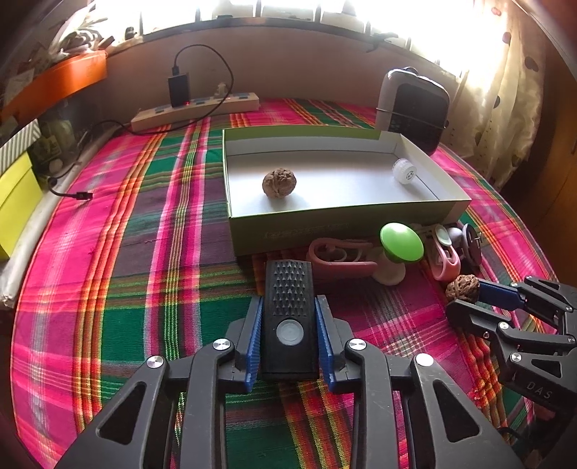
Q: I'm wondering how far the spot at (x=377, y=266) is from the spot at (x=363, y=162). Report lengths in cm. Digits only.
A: 16.7
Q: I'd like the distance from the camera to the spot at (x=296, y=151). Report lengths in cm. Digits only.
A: 25.0
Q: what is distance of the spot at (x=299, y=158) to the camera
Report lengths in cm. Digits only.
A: 24.1
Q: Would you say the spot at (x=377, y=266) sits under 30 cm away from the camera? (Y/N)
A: Y
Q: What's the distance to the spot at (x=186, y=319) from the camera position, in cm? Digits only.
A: 11.9
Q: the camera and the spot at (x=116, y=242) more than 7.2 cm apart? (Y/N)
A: Y
